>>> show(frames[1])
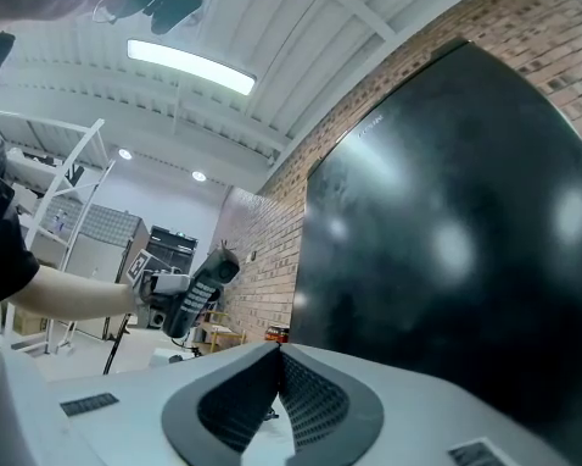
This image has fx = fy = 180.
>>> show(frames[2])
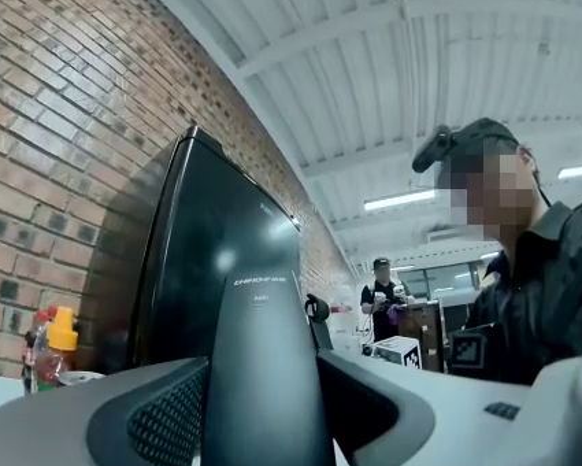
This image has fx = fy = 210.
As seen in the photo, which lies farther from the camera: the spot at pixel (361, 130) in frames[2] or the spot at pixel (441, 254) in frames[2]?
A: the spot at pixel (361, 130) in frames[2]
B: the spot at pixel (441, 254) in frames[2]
B
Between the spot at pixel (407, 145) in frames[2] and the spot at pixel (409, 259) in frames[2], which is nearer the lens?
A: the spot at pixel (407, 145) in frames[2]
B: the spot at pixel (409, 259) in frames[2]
A
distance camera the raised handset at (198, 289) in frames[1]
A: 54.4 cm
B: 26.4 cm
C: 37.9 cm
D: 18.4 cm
B
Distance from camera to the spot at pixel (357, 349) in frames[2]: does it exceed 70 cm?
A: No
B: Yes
B
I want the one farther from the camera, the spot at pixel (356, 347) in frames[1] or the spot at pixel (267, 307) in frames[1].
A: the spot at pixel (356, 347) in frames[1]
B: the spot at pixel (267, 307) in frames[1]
B
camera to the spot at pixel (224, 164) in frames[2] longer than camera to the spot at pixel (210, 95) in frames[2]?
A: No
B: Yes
A
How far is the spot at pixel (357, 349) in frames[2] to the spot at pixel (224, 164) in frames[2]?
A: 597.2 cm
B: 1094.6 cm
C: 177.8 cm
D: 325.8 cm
C
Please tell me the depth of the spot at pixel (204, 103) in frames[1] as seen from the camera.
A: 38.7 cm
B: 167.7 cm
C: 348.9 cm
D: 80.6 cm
B
